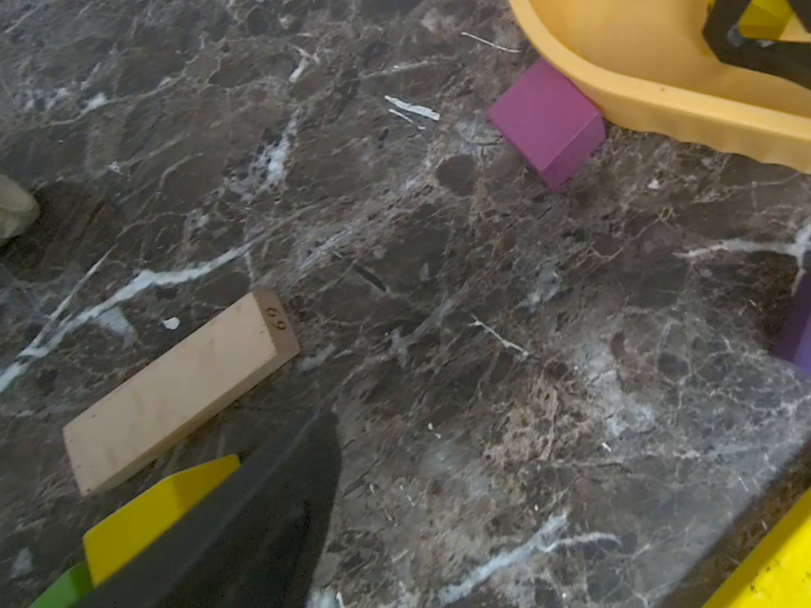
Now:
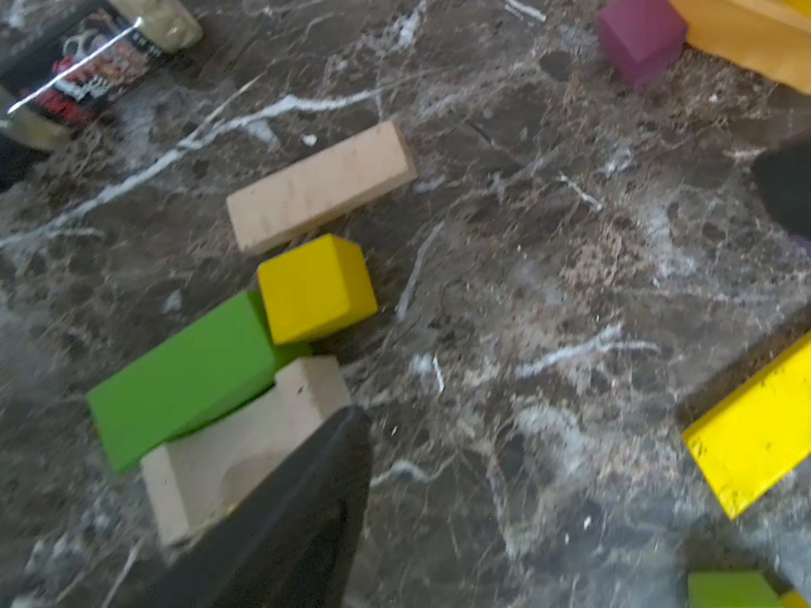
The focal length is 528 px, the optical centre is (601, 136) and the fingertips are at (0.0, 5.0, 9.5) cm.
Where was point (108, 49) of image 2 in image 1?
out of view
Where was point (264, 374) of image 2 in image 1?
out of view
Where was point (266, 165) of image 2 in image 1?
[122, 365]
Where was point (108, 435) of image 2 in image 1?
out of view
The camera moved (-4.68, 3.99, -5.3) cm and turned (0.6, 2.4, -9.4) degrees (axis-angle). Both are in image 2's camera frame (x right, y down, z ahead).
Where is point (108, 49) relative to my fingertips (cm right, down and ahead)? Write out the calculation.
In image 1: out of view, so can't triangulate
Estimated depth ≈ 22.7 cm
Right of the camera ≈ -21.3 cm
Down from the camera ≈ -3.5 cm
Offset = (right, down, depth) − fingertips = (-21.3, -3.5, 22.7) − (0.0, 5.0, 9.5) = (-21.3, -8.5, 13.2) cm
Would closing now pinch that exact spot? no
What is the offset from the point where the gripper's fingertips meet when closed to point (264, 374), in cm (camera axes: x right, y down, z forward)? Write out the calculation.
In image 1: out of view, so can't triangulate
Estimated depth ≈ 19.5 cm
Right of the camera ≈ -12.5 cm
Down from the camera ≈ 8.3 cm
Offset = (right, down, depth) − fingertips = (-12.5, 8.3, 19.5) − (0.0, 5.0, 9.5) = (-12.5, 3.3, 10.0) cm
Would closing now pinch that exact spot? no
